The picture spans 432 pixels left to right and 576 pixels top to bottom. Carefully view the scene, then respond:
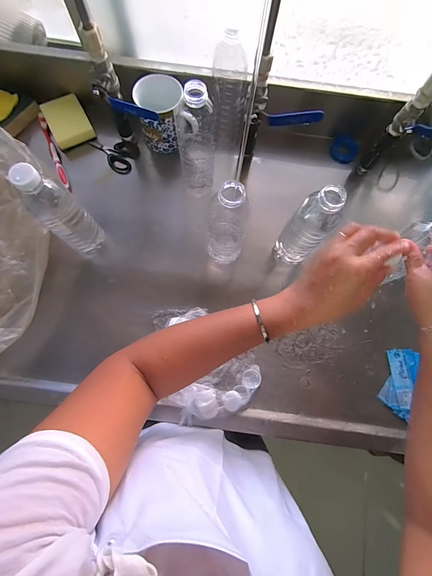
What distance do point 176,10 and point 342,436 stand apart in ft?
2.60

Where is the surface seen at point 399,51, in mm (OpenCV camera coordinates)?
(334, -429, 517)

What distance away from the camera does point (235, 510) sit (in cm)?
26.4

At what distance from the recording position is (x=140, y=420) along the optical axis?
0.967 ft

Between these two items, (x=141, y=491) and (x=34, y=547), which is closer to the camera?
(x=34, y=547)

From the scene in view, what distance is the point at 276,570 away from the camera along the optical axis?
0.23 m

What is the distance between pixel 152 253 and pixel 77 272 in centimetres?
14.4

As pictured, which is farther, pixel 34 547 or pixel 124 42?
pixel 124 42

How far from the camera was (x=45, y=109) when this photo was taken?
572 mm

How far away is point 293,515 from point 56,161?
700 mm

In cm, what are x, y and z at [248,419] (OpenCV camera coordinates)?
(5.4, 21.9, 47.0)

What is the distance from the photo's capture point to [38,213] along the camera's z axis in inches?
15.24

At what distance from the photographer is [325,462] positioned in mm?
986

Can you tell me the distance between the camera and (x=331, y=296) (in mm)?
311

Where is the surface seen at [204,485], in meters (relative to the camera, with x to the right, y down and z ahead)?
(-0.010, 0.187, 0.266)

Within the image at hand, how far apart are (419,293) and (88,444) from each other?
0.38 m

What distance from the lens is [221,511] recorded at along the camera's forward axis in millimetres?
251

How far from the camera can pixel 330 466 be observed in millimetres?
976

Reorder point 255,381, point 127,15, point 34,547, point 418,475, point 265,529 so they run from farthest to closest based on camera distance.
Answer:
point 127,15
point 255,381
point 418,475
point 265,529
point 34,547

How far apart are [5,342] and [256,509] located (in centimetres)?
44.9

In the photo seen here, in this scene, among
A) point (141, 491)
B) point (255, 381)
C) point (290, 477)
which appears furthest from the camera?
point (290, 477)

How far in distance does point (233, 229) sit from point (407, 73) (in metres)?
0.46
